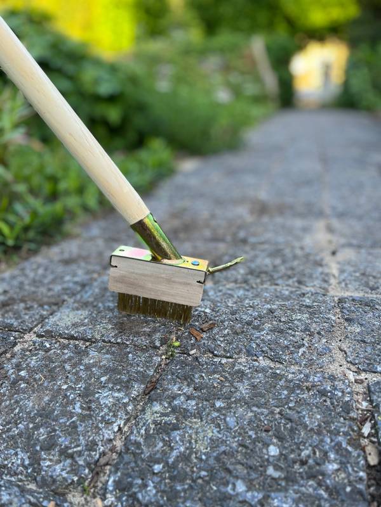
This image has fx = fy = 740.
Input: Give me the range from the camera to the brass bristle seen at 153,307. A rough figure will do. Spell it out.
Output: Eighty-eight centimetres.
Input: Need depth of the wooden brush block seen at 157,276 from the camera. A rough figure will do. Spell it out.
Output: Eighty-four centimetres.
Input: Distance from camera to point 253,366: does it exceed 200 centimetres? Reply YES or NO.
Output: NO.
